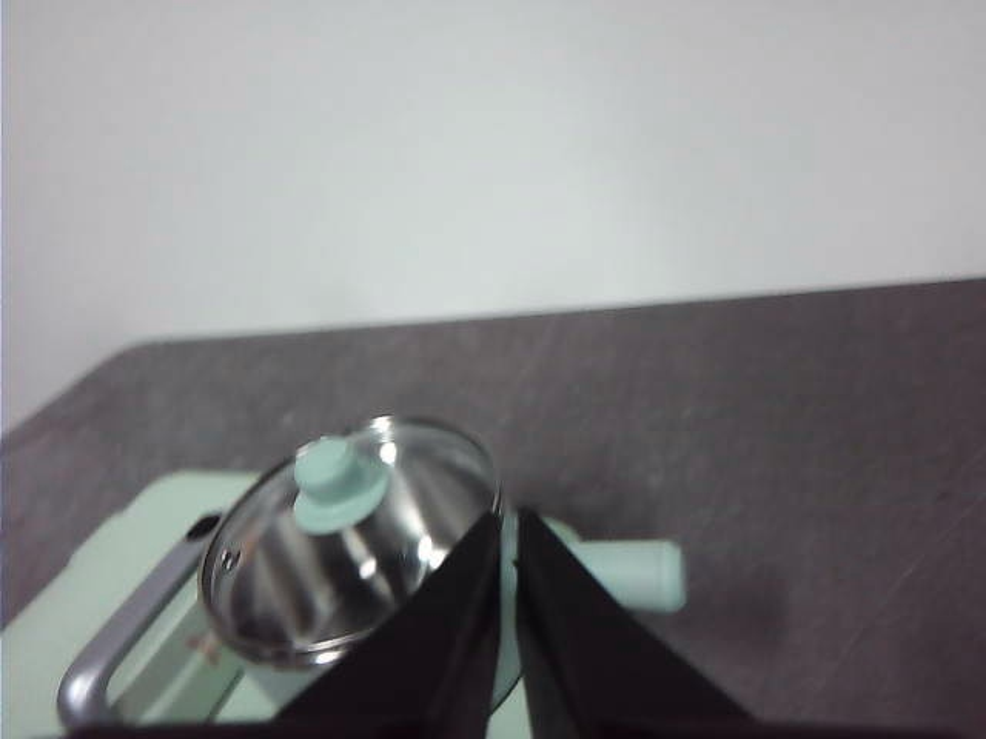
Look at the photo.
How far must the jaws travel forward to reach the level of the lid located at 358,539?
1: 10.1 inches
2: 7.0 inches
2

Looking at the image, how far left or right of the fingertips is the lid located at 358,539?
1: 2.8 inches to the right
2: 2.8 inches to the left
2

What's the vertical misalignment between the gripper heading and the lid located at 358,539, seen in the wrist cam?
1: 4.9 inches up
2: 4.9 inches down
2

